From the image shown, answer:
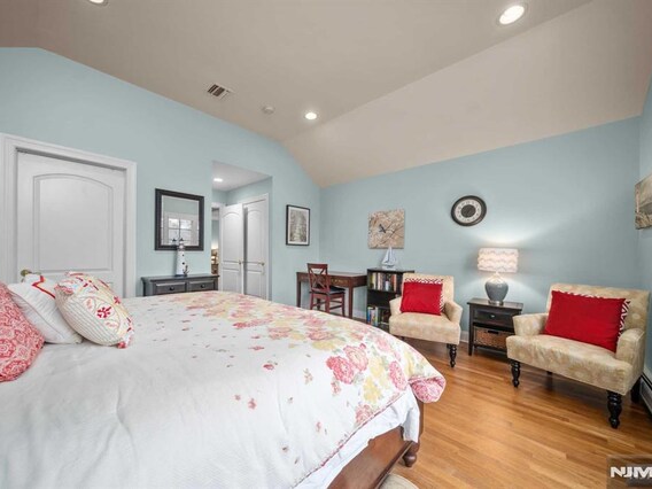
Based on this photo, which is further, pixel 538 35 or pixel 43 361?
pixel 538 35

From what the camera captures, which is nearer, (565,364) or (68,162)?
(565,364)

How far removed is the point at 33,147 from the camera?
2.24m

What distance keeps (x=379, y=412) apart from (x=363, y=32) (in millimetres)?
2551

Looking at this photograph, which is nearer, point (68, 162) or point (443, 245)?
point (68, 162)

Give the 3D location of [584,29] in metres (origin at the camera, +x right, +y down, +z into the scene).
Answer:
(1.89, -1.58, 2.16)

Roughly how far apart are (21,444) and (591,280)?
12.7 feet

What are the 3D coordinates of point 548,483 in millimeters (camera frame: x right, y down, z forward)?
(1063, 1153, 1405)

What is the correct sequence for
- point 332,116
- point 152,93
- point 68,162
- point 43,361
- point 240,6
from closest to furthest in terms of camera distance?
point 43,361 → point 240,6 → point 68,162 → point 152,93 → point 332,116

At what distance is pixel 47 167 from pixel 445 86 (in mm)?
3796

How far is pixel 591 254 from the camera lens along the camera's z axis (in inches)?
111

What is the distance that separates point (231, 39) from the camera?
2.23m

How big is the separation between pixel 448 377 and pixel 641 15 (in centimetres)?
298

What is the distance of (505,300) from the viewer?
10.7ft

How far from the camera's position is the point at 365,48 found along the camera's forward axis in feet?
7.78

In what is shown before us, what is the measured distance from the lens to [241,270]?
15.6 feet

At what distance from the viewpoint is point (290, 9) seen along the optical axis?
1.98 m

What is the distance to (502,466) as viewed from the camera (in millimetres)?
1504

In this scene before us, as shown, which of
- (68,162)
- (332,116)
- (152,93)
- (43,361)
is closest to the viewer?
(43,361)

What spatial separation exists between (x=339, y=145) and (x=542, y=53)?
2.31m

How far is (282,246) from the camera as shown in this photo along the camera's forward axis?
4426 millimetres

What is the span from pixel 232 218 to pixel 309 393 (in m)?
4.57

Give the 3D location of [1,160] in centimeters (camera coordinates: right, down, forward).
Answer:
(-259, -67, 209)
